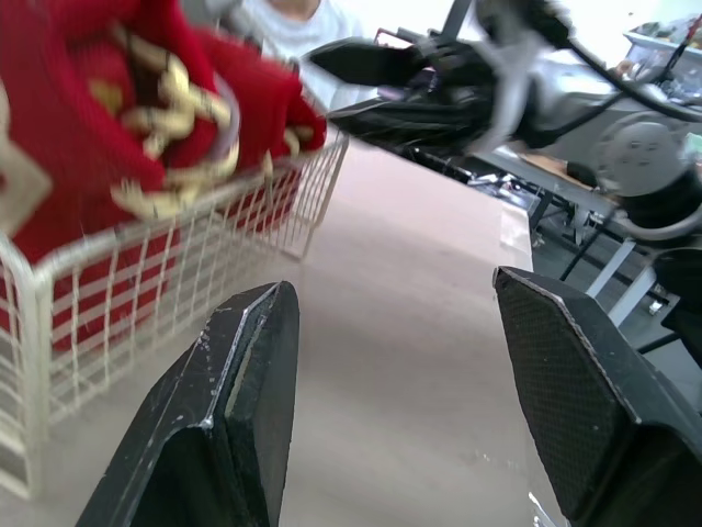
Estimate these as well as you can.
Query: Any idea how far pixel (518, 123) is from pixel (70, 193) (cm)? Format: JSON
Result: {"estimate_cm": 26}
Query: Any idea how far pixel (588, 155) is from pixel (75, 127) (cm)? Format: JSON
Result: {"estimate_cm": 31}
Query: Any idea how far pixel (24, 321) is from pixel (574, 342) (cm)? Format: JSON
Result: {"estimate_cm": 14}
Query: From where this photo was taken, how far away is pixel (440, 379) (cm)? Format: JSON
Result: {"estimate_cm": 28}
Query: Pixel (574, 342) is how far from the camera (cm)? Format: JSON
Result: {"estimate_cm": 7}
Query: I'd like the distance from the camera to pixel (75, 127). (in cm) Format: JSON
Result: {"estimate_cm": 12}
